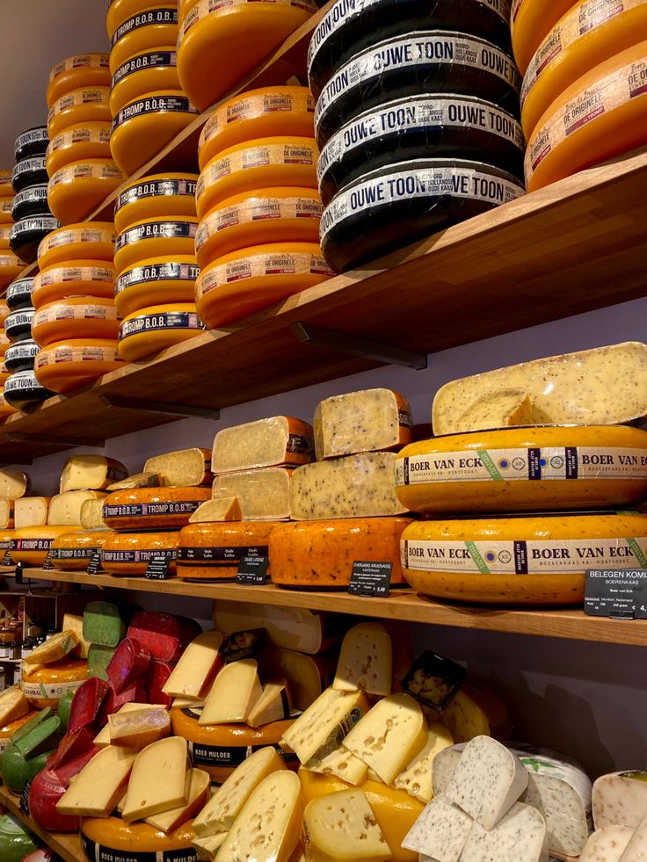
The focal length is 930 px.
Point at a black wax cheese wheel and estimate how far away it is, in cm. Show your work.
Location: (421, 137)
Endpoints: (321, 153), (519, 125)
Span in pixels = sqrt((519 - 321)**2 + (153 - 125)**2) = 200 px
Physical span ~ 35.1 cm
Distance from the camera = focal length * physical span / span in pixels = 930 * 35.1 / 200 = 163.2 cm
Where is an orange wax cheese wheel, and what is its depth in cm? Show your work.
Location: (333, 549)
Endpoints: (270, 560), (398, 539)
Span in pixels = sqrt((398 - 270)**2 + (560 - 539)**2) = 130 px
Physical span ~ 25.0 cm
Distance from the camera = focal length * physical span / span in pixels = 930 * 25.0 / 130 = 178.8 cm
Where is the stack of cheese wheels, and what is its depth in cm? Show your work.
Location: (258, 205)
Endpoints: (243, 315), (269, 89)
Span in pixels = sqrt((269 - 243)**2 + (315 - 89)**2) = 227 px
Physical span ~ 48.6 cm
Distance from the camera = focal length * physical span / span in pixels = 930 * 48.6 / 227 = 199.1 cm
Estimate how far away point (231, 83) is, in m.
2.211
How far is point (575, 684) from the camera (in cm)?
188.4
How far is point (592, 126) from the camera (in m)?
1.403
